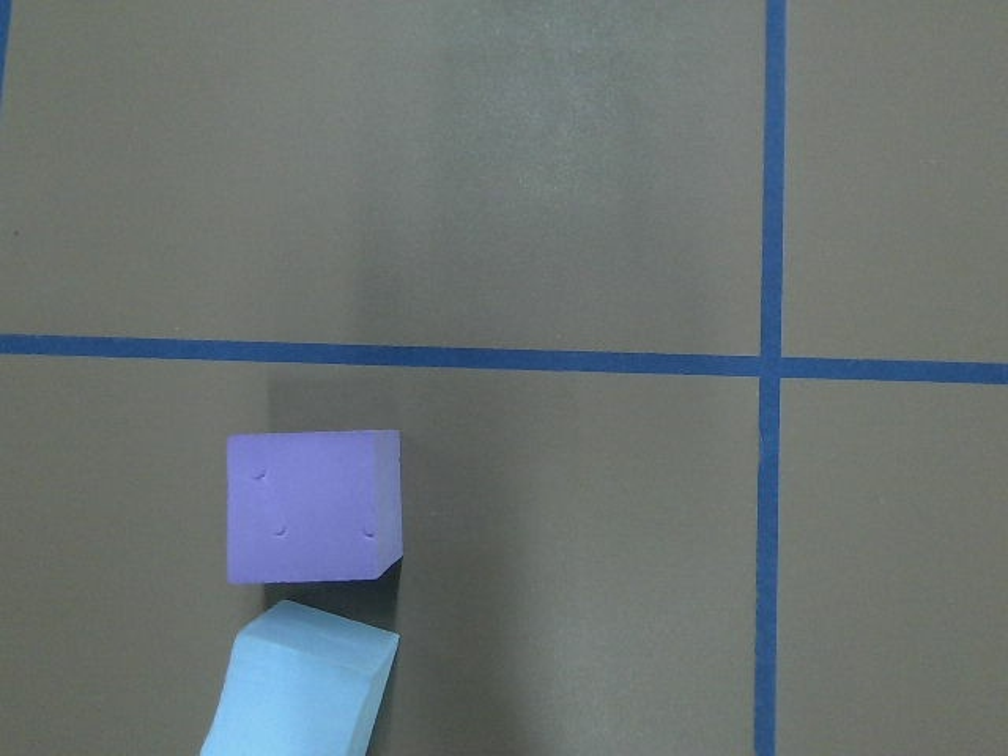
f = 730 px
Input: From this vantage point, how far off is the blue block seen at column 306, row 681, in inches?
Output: 11.6 in
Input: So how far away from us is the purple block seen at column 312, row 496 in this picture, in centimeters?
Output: 29.9 cm
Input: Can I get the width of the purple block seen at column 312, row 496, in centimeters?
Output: 7.5 cm
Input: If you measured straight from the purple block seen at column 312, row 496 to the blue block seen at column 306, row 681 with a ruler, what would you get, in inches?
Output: 2.9 in
